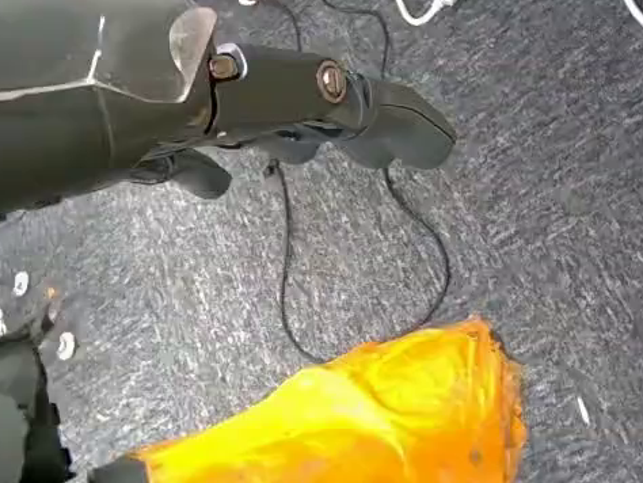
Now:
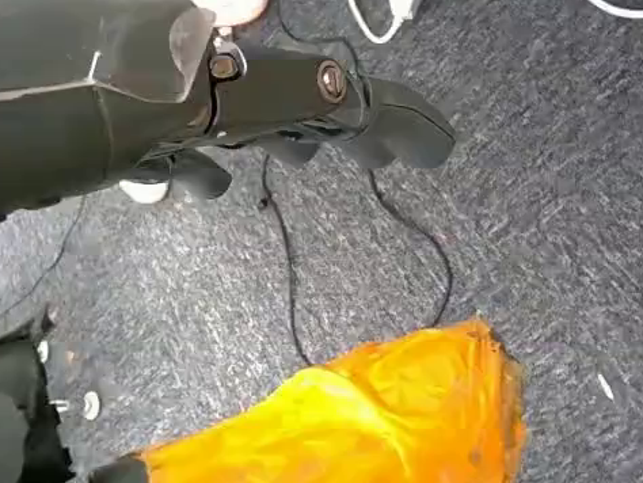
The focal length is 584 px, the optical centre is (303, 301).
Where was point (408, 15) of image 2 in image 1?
[449, 1]
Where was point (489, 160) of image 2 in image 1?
[506, 166]
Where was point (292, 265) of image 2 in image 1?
[290, 238]
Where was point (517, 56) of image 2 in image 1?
[553, 63]
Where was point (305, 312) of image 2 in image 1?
[297, 288]
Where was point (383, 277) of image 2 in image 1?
[380, 265]
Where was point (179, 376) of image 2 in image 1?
[160, 331]
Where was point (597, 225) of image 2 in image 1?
[603, 250]
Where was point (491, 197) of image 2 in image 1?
[502, 203]
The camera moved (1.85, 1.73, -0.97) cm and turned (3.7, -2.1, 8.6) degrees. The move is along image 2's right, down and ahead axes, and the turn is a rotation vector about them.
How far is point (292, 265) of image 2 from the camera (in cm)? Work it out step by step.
Match in image 1: (290, 238)
Lens distortion: small
Without the rotation = (290, 238) rotated by (-3.7, 2.1, -8.6) degrees = (305, 277)
Parallax in x = 305 - 292 = 13 px
Pixels from centre = 305 - 303 = 2 px
Depth = (focal length × move right - pixels from centre × move ahead) / parallax = (584 × 1.85 - 2 × (-0.97)) / 13 = (1080.4 - (-1.94)) / 13 = 1082.34 / 13 = 83.3 cm
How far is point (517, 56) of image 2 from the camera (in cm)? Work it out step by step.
Match in image 1: (553, 63)
Lens distortion: small
Without the rotation = (553, 63) rotated by (-3.7, 2.1, -8.6) degrees = (536, 67)
Parallax in x = 536 - 517 = 19 px
Pixels from centre = 536 - 303 = 233 px
Depth = (focal length × move right - pixels from centre × move ahead) / parallax = (584 × 1.85 - 233 × (-0.97)) / 19 = (1080.4 - (-226.01)) / 19 = 1306.41 / 19 = 68.8 cm
